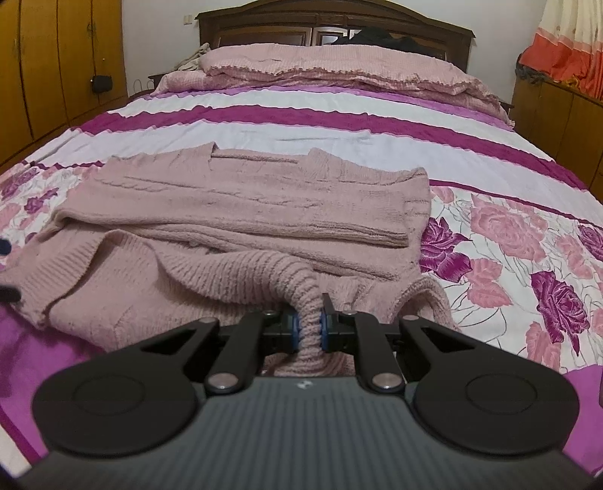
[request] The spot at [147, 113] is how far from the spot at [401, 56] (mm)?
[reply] 1296
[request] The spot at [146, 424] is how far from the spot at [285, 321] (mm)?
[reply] 69
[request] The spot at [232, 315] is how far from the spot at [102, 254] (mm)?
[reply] 149
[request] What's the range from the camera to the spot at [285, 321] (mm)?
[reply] 102
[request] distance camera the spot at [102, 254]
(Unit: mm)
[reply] 190
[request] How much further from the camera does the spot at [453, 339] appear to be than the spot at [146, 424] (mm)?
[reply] 35
